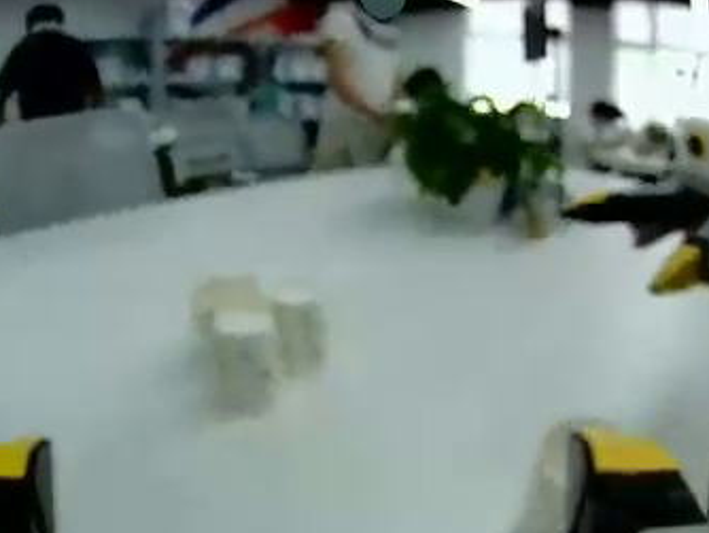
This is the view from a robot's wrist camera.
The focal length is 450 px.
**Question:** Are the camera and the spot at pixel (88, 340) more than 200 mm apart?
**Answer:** yes

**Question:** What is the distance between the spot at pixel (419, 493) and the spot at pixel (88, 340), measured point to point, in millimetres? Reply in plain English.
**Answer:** A string stretched from the spot at pixel (419, 493) to the spot at pixel (88, 340) would measure 401 mm.

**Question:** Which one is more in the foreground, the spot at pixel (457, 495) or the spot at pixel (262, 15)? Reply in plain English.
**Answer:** Of the spot at pixel (457, 495) and the spot at pixel (262, 15), nearest the camera position is the spot at pixel (457, 495).

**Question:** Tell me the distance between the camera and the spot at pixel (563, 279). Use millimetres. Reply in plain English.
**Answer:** The camera sees the spot at pixel (563, 279) at a depth of 695 mm.

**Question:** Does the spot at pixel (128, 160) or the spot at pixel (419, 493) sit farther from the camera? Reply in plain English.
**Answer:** Comparing how far the spot at pixel (128, 160) and the spot at pixel (419, 493) are from the camera, the farther is the spot at pixel (128, 160).

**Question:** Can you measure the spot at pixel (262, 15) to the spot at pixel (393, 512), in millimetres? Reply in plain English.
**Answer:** Going straight from the spot at pixel (262, 15) to the spot at pixel (393, 512) covers 6330 mm.

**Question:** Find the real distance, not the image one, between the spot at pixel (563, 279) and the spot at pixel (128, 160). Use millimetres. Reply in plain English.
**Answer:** A straight line from the spot at pixel (563, 279) to the spot at pixel (128, 160) would be 1034 mm long.

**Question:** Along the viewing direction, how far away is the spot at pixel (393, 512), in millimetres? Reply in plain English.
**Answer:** The spot at pixel (393, 512) is at a depth of 287 mm.

